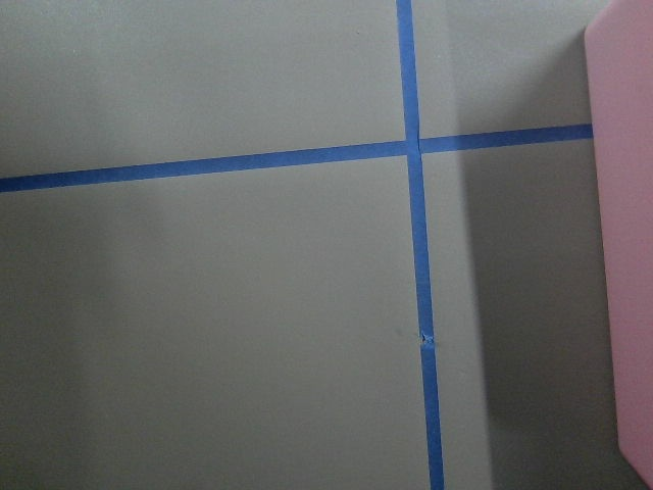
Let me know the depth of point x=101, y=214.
The depth is 33.8 cm.
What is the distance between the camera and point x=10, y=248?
Its depth is about 34.3 cm.
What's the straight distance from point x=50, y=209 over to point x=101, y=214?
Around 3.8 cm.
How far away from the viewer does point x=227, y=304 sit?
Close to 33.9 cm.
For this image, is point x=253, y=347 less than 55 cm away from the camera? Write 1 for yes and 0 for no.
1
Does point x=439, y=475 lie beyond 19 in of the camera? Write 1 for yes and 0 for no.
0
